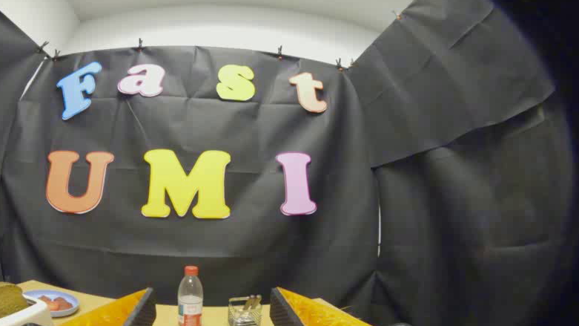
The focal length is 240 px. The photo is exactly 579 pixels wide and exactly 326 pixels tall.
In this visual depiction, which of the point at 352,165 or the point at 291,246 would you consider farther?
the point at 352,165

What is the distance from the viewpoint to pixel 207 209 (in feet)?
2.920

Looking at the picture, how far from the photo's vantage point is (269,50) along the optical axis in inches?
53.00

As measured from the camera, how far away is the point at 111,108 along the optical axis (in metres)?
0.847

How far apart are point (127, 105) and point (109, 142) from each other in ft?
0.742

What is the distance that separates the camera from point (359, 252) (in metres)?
1.014

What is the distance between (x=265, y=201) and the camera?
98.8 cm

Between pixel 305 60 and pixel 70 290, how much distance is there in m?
1.789

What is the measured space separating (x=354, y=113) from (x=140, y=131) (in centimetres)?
108.6

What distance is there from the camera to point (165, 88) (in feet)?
3.231

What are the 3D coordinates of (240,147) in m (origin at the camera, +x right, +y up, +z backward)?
(-0.213, 0.080, -1.040)

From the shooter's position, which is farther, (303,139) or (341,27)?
(341,27)

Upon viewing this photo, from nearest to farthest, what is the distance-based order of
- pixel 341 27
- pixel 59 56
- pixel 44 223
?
pixel 44 223
pixel 59 56
pixel 341 27

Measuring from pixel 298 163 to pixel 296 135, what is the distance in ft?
0.540

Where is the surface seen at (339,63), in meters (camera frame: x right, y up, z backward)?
(0.373, 0.749, -1.442)

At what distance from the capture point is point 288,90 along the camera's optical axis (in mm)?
1234

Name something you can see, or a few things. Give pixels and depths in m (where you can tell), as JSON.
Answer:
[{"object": "clear plastic bottle", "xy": [190, 302]}, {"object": "wire mesh holder", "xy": [246, 315]}, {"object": "blue dish", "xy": [70, 310], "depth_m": 0.295}, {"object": "brown bread slice", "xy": [4, 298]}]

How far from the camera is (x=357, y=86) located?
4.383 feet
